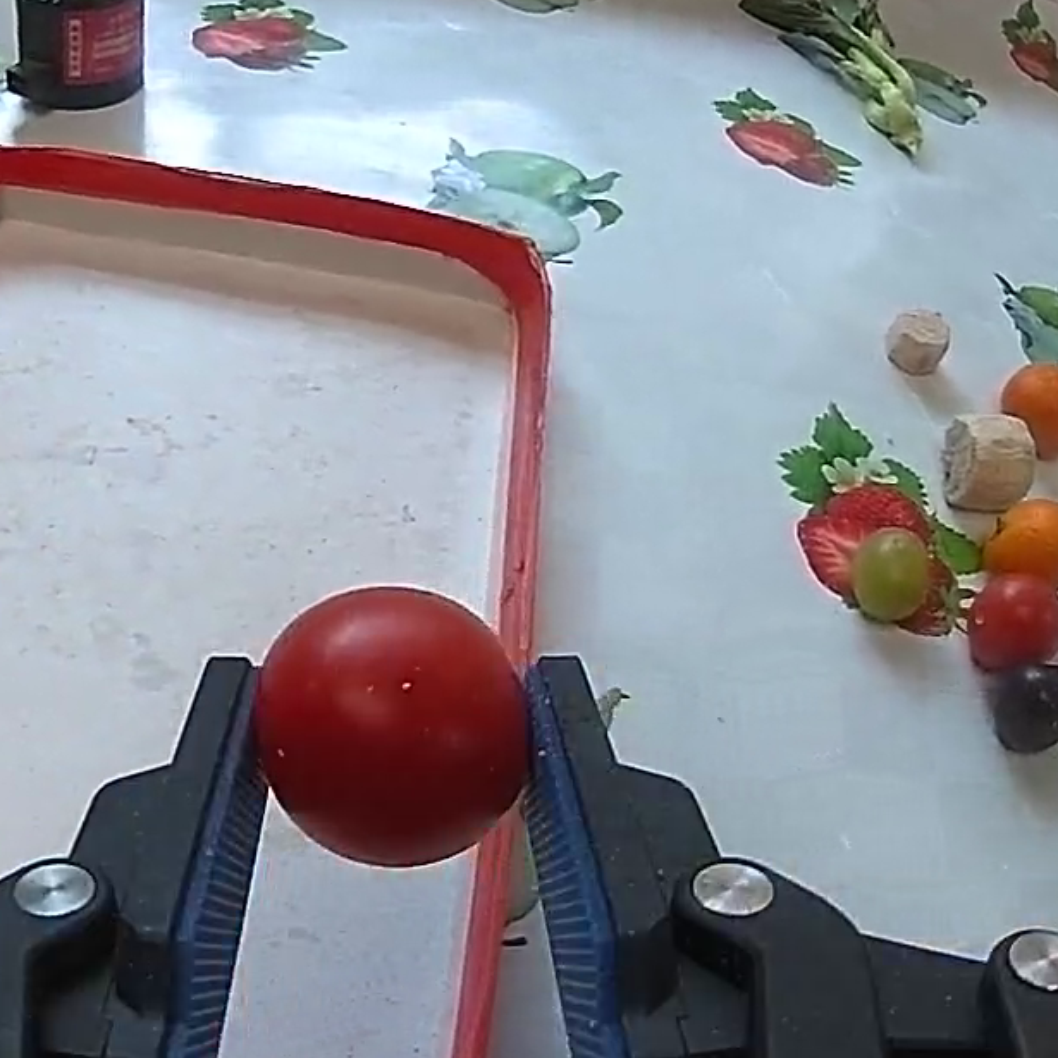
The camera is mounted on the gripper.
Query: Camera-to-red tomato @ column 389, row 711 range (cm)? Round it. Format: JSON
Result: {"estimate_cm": 10}
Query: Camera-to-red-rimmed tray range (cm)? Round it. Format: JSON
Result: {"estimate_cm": 31}
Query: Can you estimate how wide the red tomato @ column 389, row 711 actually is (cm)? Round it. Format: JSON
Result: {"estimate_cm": 3}
